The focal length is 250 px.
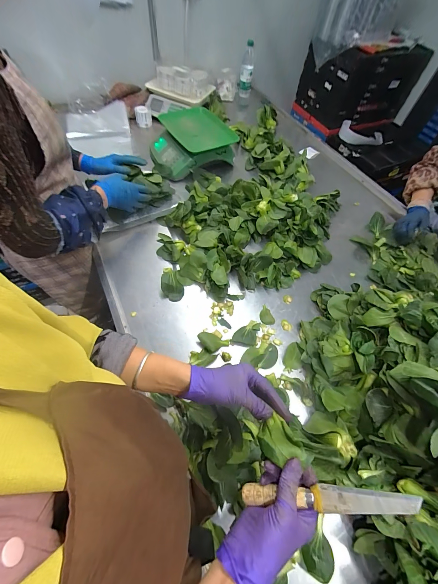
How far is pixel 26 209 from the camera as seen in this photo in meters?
0.45

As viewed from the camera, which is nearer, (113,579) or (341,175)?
(113,579)

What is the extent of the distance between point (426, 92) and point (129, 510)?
94.38 inches

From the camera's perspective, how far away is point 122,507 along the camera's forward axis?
182 mm

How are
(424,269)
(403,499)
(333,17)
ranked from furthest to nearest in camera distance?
(333,17) > (424,269) > (403,499)

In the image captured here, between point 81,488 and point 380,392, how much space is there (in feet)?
1.64

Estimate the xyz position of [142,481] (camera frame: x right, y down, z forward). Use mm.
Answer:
(-65, 160, 213)

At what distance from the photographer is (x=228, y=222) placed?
2.611 feet

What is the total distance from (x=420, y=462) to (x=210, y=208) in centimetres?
77.3

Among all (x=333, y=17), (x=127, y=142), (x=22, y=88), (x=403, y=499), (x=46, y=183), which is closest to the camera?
(x=403, y=499)

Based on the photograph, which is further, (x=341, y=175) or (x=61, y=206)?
(x=341, y=175)

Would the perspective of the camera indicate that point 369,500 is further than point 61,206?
No

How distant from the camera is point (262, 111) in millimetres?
1236

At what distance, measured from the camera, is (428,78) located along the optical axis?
1657 millimetres

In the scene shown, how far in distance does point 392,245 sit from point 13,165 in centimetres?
100.0

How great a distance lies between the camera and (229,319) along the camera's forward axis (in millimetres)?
670

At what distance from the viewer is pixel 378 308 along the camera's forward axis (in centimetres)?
54.9

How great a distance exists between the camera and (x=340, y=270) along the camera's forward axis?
798mm

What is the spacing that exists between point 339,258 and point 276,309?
1.079ft

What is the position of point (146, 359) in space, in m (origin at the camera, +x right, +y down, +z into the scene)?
(-0.111, 0.104, 0.388)

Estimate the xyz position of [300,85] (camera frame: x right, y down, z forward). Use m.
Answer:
(0.530, -1.345, 1.643)

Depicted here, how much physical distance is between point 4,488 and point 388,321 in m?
0.62

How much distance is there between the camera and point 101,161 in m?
0.77
